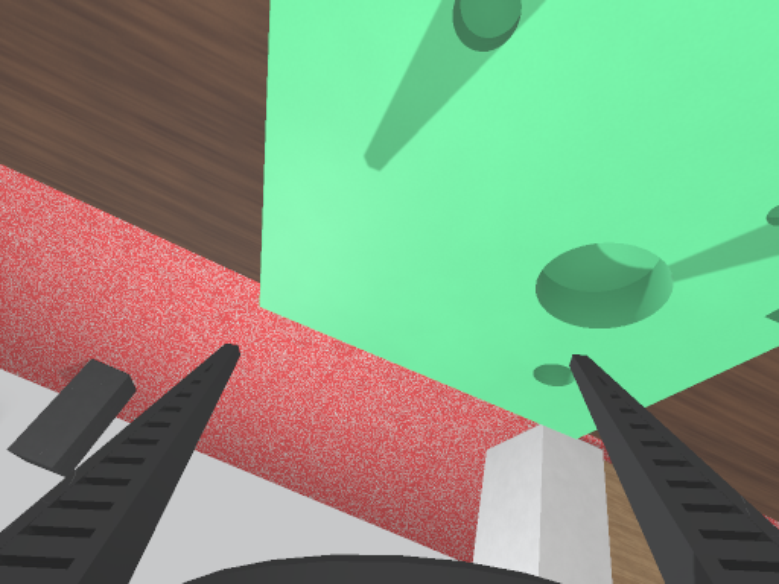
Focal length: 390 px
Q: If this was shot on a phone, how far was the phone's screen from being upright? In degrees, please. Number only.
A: 40
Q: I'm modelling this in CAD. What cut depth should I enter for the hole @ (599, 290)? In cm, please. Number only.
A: 1.8
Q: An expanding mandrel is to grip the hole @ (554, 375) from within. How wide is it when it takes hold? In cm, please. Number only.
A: 1.6
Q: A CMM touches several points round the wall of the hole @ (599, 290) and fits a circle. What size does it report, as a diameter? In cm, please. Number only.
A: 3.8
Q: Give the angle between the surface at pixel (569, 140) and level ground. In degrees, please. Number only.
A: 0
